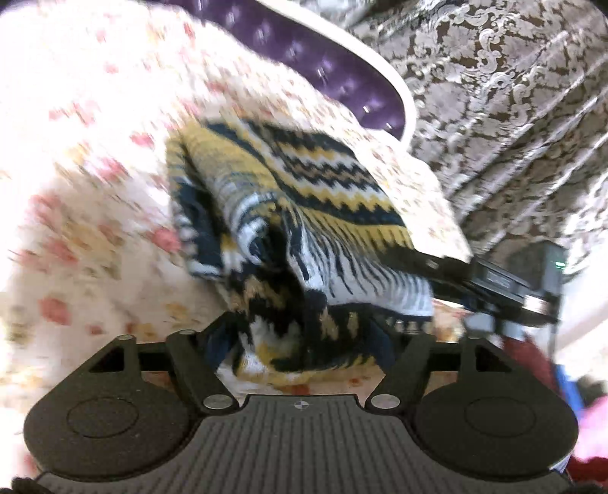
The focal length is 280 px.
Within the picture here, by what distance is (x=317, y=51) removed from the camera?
57.9cm

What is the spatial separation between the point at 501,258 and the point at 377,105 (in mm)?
600

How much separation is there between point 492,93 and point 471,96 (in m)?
0.081

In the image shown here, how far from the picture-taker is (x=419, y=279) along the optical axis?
0.628 feet

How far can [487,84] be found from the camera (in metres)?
0.604

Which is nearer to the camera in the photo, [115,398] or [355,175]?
[115,398]

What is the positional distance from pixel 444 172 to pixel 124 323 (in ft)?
3.447

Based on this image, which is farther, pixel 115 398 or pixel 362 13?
pixel 362 13

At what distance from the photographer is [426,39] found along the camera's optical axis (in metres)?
0.560

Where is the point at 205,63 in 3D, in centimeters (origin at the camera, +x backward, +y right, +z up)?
(-32.3, -13.6, 27.3)

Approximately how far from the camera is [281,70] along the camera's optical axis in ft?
1.742

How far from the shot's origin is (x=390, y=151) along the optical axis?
74.0 cm

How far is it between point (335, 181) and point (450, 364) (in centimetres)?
18.5

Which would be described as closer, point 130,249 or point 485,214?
point 130,249

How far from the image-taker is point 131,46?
224 mm

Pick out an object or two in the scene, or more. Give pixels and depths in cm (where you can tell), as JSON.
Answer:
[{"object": "small knit sweater", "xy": [288, 182]}, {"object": "patterned brown-silver curtain", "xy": [512, 94], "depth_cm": 63.2}, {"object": "floral bedspread", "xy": [95, 159], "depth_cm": 14.0}]

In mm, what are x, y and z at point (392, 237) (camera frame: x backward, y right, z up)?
(-217, 73, 13)

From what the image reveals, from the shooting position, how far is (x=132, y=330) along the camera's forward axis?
0.375 ft
